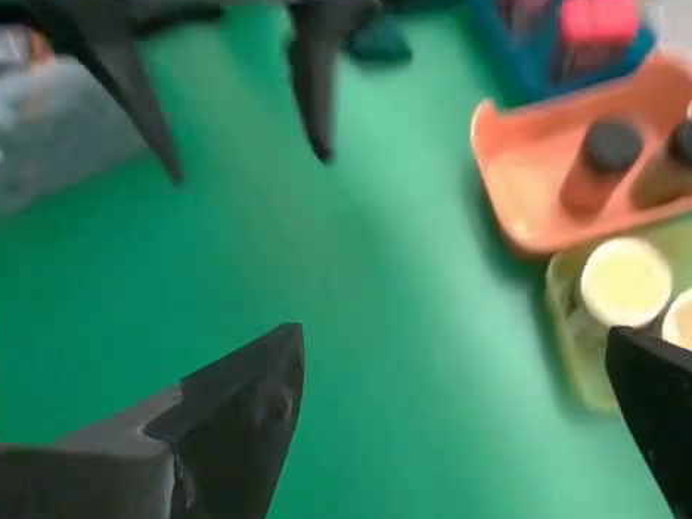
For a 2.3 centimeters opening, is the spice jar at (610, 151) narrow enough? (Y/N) N
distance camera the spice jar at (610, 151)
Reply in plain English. The depth is 37 centimeters.
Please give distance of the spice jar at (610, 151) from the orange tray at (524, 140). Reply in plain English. Roughly 12 centimeters in a straight line.
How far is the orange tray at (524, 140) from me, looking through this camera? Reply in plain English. Roughly 48 centimeters.
